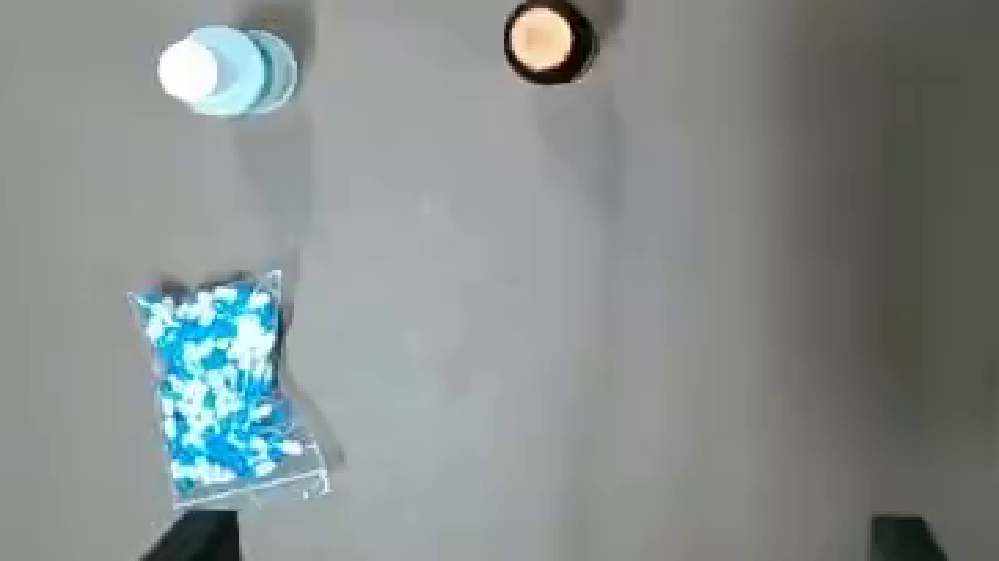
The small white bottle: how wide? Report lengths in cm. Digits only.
4.4
